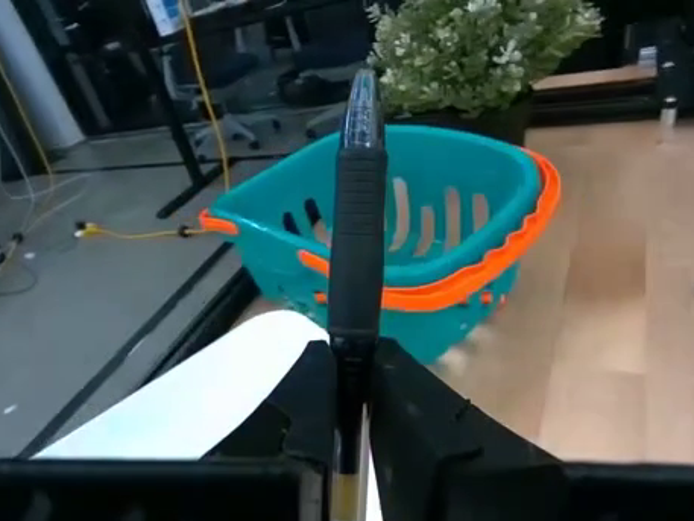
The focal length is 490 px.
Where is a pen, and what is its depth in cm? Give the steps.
Pixel: (359, 183)
Opposite edges: (326, 306), (379, 309)
Size in the image = √((379 - 326)² + (309 - 306)²) = 53 px
Actual size ≈ 1.1 cm
Distance = focal length · actual size / size in the image = 490 · 1.1 / 53 = 10.2 cm
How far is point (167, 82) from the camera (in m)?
3.595
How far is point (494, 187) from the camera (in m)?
0.346
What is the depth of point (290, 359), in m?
0.274
